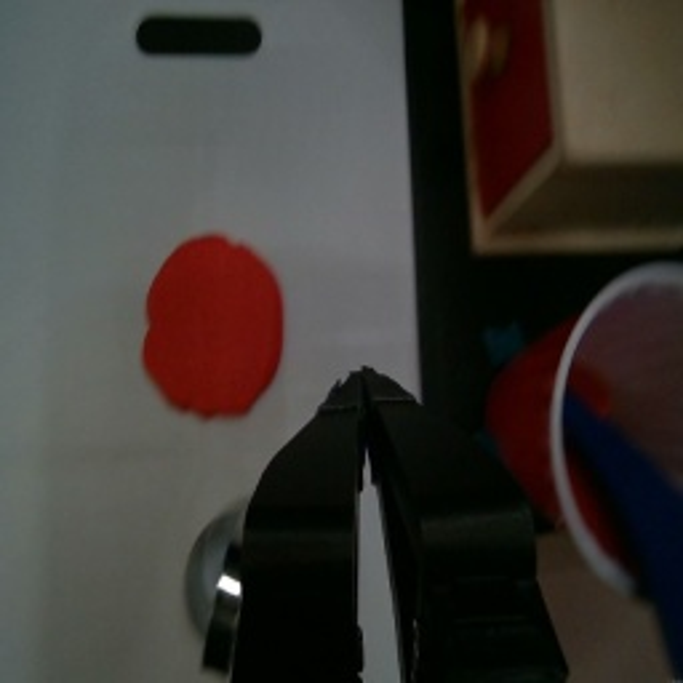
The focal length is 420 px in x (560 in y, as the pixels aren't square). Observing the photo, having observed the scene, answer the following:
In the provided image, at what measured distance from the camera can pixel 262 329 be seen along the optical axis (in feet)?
0.815

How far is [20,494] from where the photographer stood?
0.778 feet

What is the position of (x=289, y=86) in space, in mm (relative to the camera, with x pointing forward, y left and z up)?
(272, 34, 125)

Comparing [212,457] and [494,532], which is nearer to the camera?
[494,532]

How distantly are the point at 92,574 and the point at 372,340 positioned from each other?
7.56 inches

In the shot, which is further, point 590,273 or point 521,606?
point 590,273

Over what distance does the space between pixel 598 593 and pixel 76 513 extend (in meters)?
0.318

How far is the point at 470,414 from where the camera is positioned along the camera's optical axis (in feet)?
0.857

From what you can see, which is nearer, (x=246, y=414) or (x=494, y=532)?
(x=494, y=532)

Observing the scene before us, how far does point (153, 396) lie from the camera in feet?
0.813

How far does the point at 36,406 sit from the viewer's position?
0.242m

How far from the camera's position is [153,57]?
0.267 metres

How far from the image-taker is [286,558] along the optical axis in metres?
0.070

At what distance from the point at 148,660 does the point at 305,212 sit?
0.218m

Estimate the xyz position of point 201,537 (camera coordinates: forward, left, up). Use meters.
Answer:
(0.242, 0.082, -0.086)

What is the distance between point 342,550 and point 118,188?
25.3cm

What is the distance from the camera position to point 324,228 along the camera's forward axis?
0.265m

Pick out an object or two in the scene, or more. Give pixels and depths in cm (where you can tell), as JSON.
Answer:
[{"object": "white cutting board", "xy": [108, 161], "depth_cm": 25.8}, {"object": "flat red dough", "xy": [214, 326], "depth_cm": 24.7}, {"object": "metal cutter", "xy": [214, 566]}]
